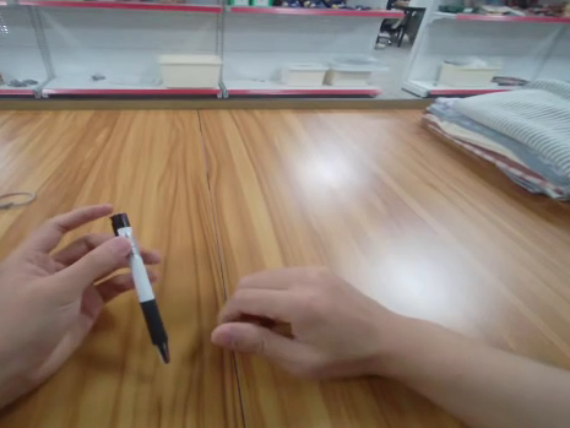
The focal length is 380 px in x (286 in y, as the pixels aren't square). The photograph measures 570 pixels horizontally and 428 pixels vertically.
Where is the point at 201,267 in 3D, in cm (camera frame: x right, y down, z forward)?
(-7.6, 6.2, 34.7)

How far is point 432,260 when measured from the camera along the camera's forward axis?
1.279ft

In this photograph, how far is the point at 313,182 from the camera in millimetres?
505

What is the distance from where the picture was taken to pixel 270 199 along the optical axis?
1.500 feet

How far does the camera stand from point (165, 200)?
0.428 metres

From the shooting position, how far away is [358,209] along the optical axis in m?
0.457

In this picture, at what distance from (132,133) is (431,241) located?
18.51 inches

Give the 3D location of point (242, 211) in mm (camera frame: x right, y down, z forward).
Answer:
(-50, -5, 428)

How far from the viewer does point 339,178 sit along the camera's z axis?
51.9 cm

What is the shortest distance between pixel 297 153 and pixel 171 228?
276 mm

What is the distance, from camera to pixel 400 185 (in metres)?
0.521

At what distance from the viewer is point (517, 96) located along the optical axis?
597 mm

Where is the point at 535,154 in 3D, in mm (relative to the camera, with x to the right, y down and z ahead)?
(315, -103, 515)

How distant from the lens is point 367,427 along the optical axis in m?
0.257

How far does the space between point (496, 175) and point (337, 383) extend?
0.449 m
